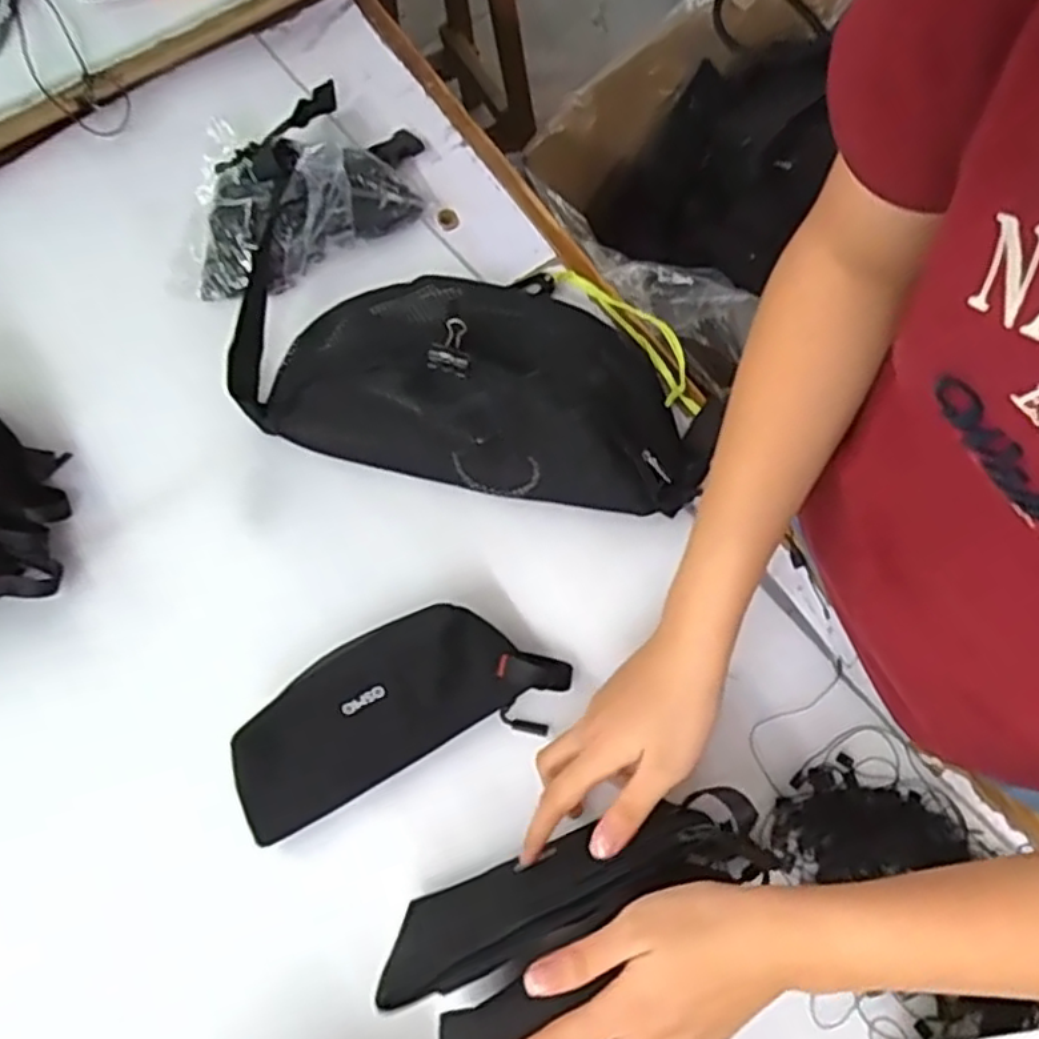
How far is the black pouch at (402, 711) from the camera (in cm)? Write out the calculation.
Opposite edges: (239, 802), (571, 665)
Actual span ≈ 22.3 cm
Span in the image = √((571 - 239)² + (802 - 665)²) = 359 px
Focal length ≈ 810 px
Depth = focal length × actual span / span in the image = 810 × 22.3 / 359 = 50.3 cm
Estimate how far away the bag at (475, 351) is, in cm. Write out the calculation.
Opposite edges: (249, 270), (698, 492)
Actual span ≈ 34.2 cm
Span in the image = √((698 - 249)² + (492 - 270)²) = 501 px
Depth = focal length × actual span / span in the image = 810 × 34.2 / 501 = 55.3 cm
